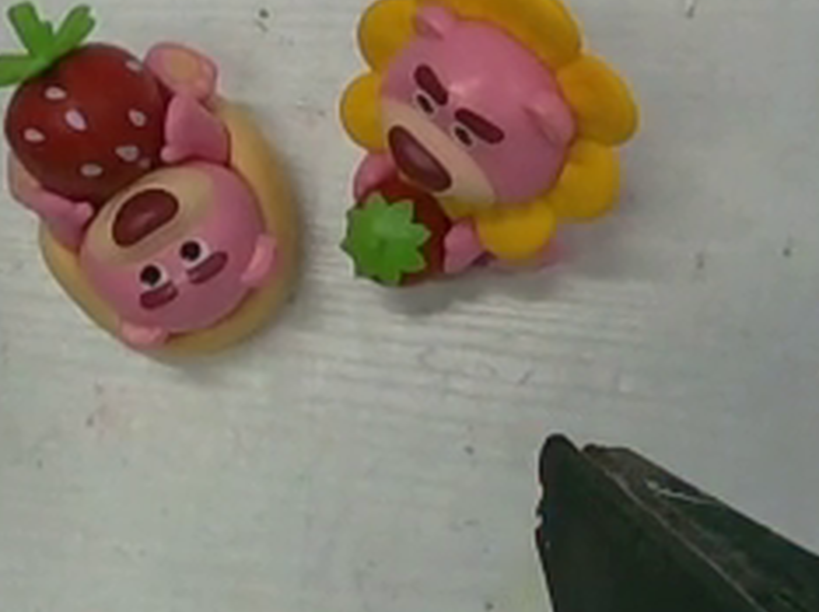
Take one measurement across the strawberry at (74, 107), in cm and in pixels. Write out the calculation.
Actual span ≈ 3.3 cm
Endpoints: (18, 51), (142, 175)
Span in pixels = sqrt((142 - 18)^2 + (175 - 51)^2) = 175 px
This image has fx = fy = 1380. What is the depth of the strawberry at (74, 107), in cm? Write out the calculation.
Depth = focal length * actual span / span in pixels = 1380 * 3.3 / 175 = 26.0 cm
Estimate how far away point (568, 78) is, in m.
0.24
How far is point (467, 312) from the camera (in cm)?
28.2
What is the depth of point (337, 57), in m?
0.30
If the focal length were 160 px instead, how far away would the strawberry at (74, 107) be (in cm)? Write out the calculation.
Depth = focal length * actual span / span in pixels = 160 * 3.3 / 175 = 3.0 cm
